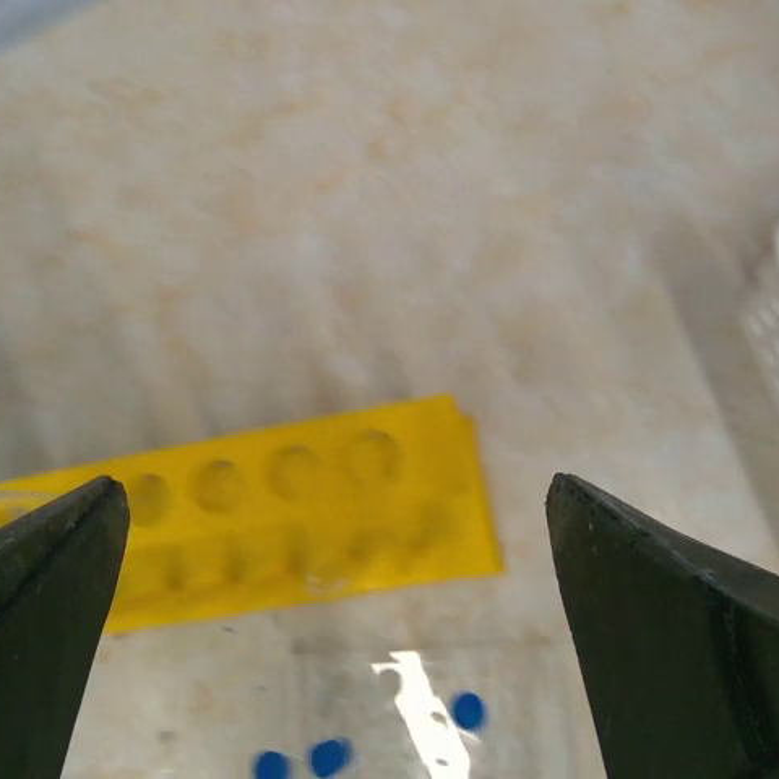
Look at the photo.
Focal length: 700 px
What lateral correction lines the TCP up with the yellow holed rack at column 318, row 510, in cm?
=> 1.0 centimetres left.
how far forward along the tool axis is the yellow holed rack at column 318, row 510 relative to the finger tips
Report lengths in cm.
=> 6.1 centimetres.
